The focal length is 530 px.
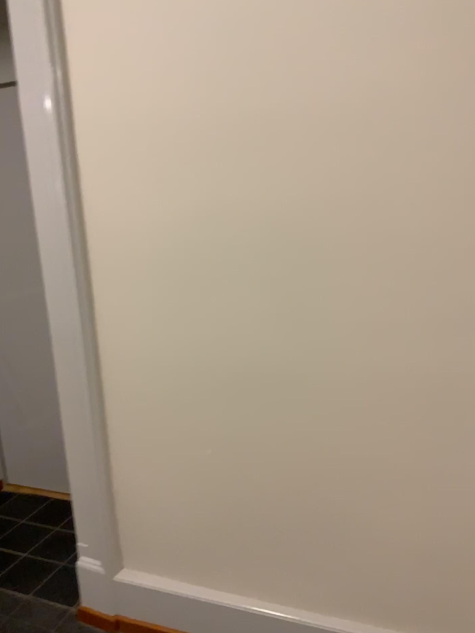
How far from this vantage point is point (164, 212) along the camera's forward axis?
1.50 m

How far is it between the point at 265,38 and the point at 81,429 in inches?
49.3

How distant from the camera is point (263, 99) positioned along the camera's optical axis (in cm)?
133

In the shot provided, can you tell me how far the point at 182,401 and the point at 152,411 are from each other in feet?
0.39

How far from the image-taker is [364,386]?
4.57 feet

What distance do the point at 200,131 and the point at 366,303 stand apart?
0.62m

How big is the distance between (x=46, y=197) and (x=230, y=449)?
3.00 feet

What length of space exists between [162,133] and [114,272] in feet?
1.41

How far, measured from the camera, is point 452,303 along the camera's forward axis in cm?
127

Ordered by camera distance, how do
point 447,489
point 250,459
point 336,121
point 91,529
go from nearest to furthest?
point 336,121 → point 447,489 → point 250,459 → point 91,529

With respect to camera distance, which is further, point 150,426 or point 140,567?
point 140,567

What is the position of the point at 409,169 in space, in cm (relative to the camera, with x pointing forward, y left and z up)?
(124, -40, 34)

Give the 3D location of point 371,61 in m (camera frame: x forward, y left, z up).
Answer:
(1.22, -0.31, 0.59)

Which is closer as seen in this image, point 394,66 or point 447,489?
point 394,66

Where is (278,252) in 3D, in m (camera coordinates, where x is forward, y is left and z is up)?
(1.40, -0.11, 0.17)

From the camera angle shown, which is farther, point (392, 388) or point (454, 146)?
point (392, 388)

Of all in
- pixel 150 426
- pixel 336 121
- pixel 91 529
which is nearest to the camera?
pixel 336 121

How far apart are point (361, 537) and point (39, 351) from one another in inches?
71.4

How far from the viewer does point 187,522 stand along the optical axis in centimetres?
170

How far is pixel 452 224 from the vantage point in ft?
4.04

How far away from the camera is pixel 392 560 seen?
1.47 meters

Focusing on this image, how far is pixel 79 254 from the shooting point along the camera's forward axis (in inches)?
63.7

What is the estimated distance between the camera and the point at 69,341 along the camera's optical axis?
1680 millimetres
